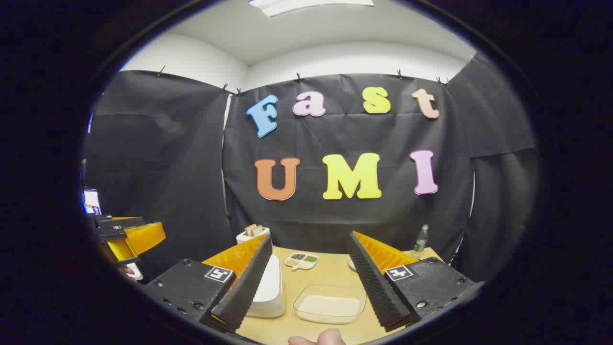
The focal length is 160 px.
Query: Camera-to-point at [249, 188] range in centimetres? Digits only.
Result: 103.1
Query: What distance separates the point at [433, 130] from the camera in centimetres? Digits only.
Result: 75.1
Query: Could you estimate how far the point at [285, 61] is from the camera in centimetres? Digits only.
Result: 130.0
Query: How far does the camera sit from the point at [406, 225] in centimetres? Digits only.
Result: 76.1
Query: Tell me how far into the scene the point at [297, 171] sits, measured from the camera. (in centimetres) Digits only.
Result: 97.8
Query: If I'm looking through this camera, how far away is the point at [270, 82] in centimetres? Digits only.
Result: 130.7
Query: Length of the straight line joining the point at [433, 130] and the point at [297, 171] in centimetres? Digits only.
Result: 101.9
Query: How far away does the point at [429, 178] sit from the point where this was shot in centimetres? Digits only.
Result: 74.4
